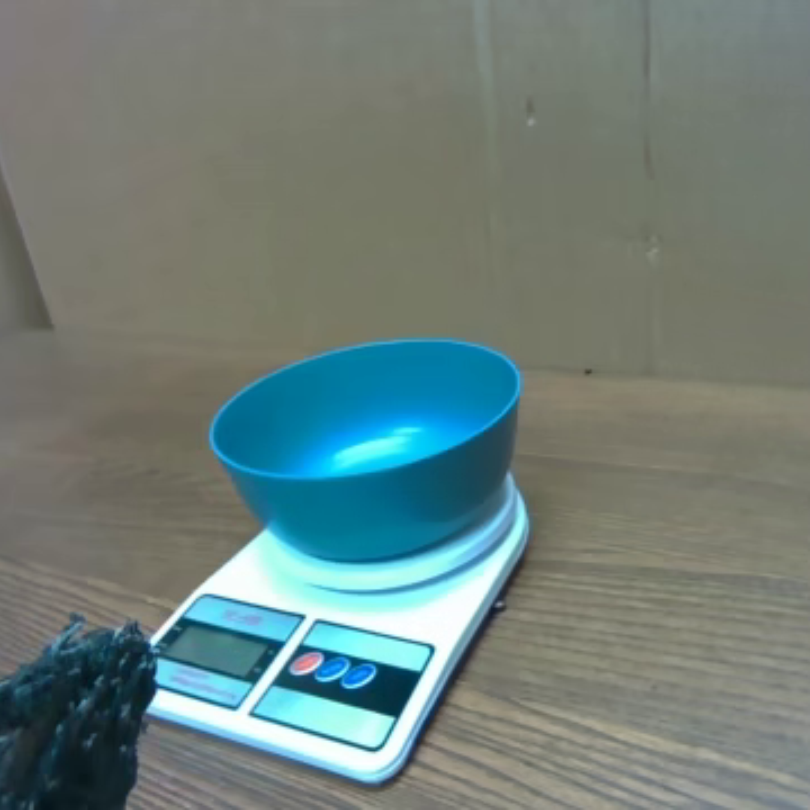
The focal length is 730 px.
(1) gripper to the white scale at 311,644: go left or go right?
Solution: That's left.
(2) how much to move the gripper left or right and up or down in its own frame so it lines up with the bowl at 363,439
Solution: In the gripper's own frame, pointing the fingers straight at the bowl at 363,439 calls for a shift of 9.9 cm left and 14.7 cm down.
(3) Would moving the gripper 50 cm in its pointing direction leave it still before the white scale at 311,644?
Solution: no
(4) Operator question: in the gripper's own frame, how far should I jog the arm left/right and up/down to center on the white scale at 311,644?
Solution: The gripper should go 9.8 cm left and 17.9 cm down.
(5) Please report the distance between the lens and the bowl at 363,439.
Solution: Maybe 47.2 cm.
